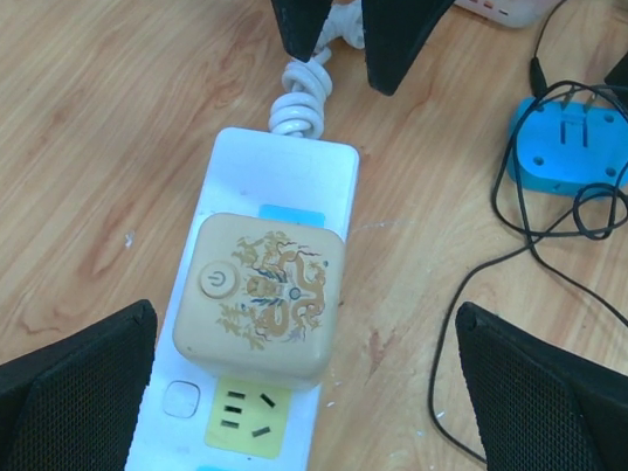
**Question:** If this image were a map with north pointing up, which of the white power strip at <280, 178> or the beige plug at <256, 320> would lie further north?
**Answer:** The white power strip

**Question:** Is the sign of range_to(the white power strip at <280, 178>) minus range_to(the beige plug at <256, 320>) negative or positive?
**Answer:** Positive

